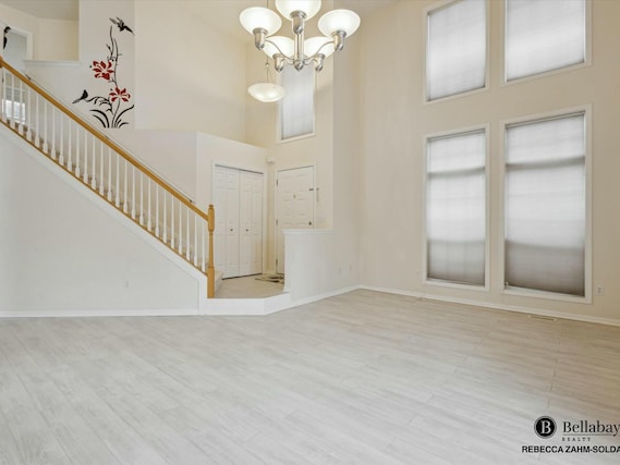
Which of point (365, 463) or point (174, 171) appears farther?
point (174, 171)

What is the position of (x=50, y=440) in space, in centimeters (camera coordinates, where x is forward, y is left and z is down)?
(186, 157, 126)

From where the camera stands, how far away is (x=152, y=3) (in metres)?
6.21

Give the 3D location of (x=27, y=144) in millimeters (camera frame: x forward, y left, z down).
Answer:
(4394, 4055, -1269)

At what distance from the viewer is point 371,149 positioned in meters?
6.62

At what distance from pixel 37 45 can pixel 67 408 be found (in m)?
7.42

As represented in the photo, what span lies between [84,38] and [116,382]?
6.34 meters

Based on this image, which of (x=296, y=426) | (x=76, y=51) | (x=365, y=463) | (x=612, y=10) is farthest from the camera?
(x=76, y=51)

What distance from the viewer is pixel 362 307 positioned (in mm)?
5192

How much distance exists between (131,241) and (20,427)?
2.95 metres

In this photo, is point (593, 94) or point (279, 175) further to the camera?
point (279, 175)

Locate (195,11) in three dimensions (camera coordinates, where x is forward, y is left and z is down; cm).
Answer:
(673, 247, -477)

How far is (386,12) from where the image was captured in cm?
635

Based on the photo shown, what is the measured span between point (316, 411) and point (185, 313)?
2993 millimetres

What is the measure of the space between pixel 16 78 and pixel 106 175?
1884 mm

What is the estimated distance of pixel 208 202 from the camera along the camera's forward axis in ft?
20.4

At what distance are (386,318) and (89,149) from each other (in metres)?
5.60

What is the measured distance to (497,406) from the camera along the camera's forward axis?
2.39 m

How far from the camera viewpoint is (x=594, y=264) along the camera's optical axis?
4.50m

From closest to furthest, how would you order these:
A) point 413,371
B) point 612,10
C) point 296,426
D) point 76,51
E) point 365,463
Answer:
1. point 365,463
2. point 296,426
3. point 413,371
4. point 612,10
5. point 76,51

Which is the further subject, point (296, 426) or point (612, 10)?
point (612, 10)

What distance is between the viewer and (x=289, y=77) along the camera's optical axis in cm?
703

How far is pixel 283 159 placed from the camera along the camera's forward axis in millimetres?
7072
